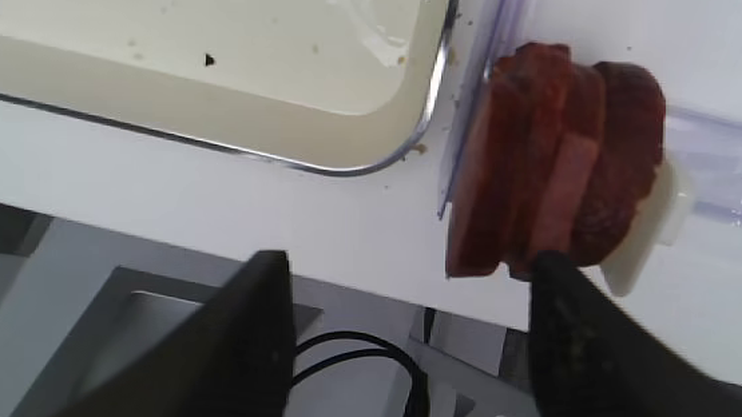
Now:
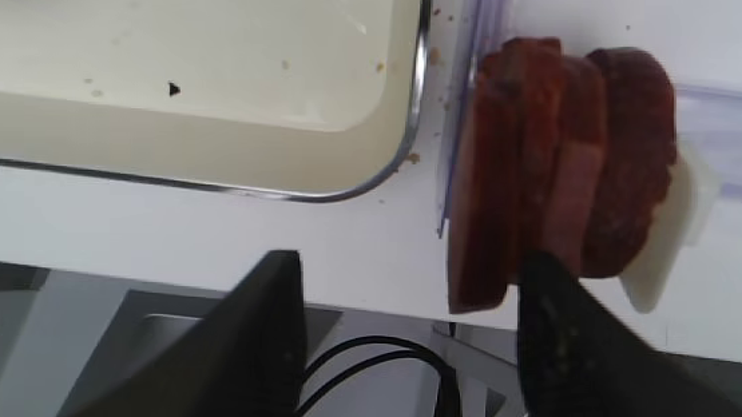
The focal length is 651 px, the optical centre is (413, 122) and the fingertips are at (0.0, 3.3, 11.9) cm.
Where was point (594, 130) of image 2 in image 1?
[592, 126]
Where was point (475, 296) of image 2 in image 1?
[474, 259]
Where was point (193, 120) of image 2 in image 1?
[222, 91]
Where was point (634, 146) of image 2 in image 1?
[625, 145]
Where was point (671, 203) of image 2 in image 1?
[653, 200]
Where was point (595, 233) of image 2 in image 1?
[584, 220]
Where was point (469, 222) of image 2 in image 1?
[477, 191]
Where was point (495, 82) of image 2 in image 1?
[510, 75]
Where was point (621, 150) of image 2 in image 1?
[613, 147]
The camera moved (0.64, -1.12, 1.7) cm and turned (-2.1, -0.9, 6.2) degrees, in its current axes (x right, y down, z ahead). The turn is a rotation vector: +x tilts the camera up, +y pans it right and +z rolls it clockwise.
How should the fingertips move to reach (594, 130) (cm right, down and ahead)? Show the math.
Match in image 1: (592, 126)
Lens distortion: small
With the camera's turn undone = (592, 126) rotated by (2.1, 0.9, -6.2) degrees = (601, 82)
Parallax in y = 82 - 130 = -48 px
Pixels from centre = 82 - 122 = -40 px
Depth = (focal length × move down - pixels from centre × move ahead) / parallax = (651 × (-1.12) - (-40) × 1.7) / (-48) = (-729.12 - (-68)) / (-48) = -661.12 / (-48) = 13.8 cm
Right of the camera = (x - centre x) × depth / focal length = (594 - 413) × 13.8 / 651 = 3.8 cm
Down from the camera = (y - centre y) × depth / focal length = (130 - 122) × 13.8 / 651 = 0.2 cm
From the fingertips = (right, down, depth) - fingertips = (3.8, 0.2, 13.8) - (0.0, 3.3, 11.9) = (3.8, -3.1, 1.9) cm
If I closed now, would that point be between the fingertips? no
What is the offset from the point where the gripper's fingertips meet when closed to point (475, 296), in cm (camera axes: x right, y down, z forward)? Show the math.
Match in image 1: (474, 259)
Lens distortion: small
With the camera's turn undone = (474, 259) rotated by (2.1, 0.9, -6.2) degrees = (497, 227)
Parallax in y = 227 - 296 = -69 px
Pixels from centre = 227 - 122 = 105 px
Depth = (focal length × move down - pixels from centre × move ahead) / parallax = (651 × (-1.12) - 105 × 1.7) / (-69) = (-729.12 - 178.5) / (-69) = -907.62 / (-69) = 13.2 cm
Right of the camera = (x - centre x) × depth / focal length = (475 - 413) × 13.2 / 651 = 1.3 cm
Down from the camera = (y - centre y) × depth / focal length = (296 - 122) × 13.2 / 651 = 3.5 cm
From the fingertips = (right, down, depth) - fingertips = (1.3, 3.5, 13.2) - (0.0, 3.3, 11.9) = (1.3, 0.2, 1.3) cm
If I closed now, would that point be between the fingertips? maybe
